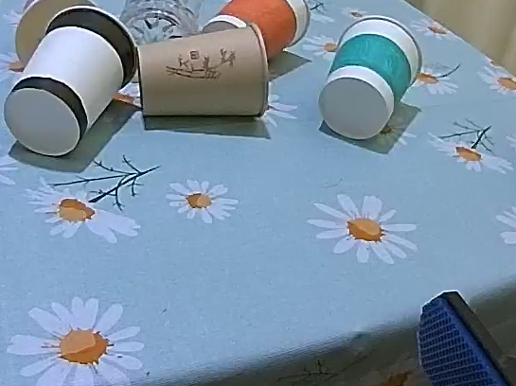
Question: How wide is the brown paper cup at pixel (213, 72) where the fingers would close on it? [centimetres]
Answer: 5.9

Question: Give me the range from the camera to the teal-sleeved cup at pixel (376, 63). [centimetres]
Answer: 41.8

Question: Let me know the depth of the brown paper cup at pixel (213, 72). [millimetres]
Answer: 403

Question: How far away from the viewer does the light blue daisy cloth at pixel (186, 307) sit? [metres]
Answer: 0.283

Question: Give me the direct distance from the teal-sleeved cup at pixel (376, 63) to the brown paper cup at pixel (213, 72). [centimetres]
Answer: 12.3

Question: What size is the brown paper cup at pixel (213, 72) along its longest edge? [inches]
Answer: 3.5

